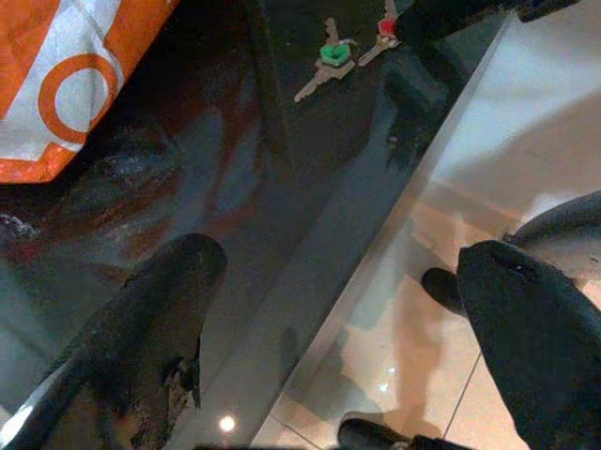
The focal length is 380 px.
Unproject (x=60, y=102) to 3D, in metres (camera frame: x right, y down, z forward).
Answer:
(-0.144, -0.073, 0.224)

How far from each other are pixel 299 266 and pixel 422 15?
0.614 ft

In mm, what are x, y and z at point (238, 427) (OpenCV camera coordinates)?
(-36, 111, 210)

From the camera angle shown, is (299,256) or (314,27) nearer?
(299,256)

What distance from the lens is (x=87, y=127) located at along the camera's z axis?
0.25m

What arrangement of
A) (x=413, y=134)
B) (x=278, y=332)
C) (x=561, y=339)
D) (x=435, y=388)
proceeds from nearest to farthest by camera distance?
1. (x=561, y=339)
2. (x=278, y=332)
3. (x=413, y=134)
4. (x=435, y=388)

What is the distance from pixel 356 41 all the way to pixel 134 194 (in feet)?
0.62

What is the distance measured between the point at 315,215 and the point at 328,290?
0.05m

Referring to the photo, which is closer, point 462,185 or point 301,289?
point 301,289

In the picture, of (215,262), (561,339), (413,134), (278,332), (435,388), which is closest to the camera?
(561,339)

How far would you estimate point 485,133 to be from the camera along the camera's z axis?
611 mm

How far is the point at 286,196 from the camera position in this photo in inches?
9.70

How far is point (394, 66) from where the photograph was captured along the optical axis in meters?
0.28

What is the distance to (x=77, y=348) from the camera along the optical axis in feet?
0.20

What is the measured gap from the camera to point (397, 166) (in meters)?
0.25

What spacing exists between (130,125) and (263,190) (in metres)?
0.11

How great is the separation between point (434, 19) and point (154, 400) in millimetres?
274

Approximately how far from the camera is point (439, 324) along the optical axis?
720 mm

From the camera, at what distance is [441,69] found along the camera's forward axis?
272 millimetres

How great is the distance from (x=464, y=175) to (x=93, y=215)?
2.272ft

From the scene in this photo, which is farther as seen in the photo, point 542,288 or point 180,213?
point 180,213

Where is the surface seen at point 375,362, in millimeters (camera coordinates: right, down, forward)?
(130, 252, 705)

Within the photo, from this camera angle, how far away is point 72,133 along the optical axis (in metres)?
0.24
